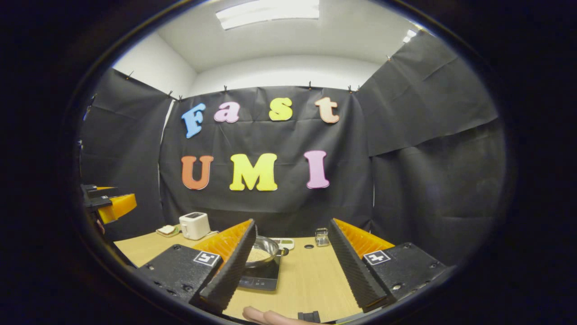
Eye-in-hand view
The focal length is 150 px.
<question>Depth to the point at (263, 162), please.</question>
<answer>1096 mm</answer>
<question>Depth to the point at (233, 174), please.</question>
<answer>1058 mm</answer>
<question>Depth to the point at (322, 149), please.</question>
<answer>1088 mm</answer>
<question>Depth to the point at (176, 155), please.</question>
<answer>1035 mm</answer>
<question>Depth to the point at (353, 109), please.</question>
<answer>1133 mm</answer>
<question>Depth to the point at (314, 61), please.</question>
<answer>1556 mm</answer>
